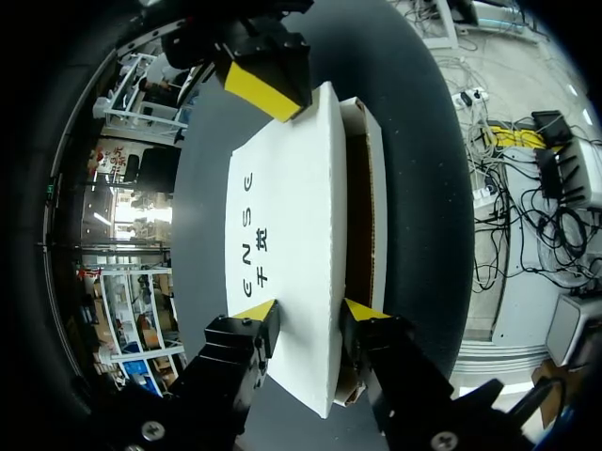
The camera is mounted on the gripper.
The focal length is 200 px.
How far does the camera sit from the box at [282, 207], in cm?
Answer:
Maybe 12.3 cm.
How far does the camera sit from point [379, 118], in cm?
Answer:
Maybe 13.5 cm.
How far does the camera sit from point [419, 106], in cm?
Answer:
Maybe 11.3 cm.
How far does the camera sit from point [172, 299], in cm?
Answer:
Maybe 215.0 cm.
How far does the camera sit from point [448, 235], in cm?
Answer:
Maybe 10.5 cm.
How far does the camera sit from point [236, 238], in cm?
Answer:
Maybe 17.0 cm.
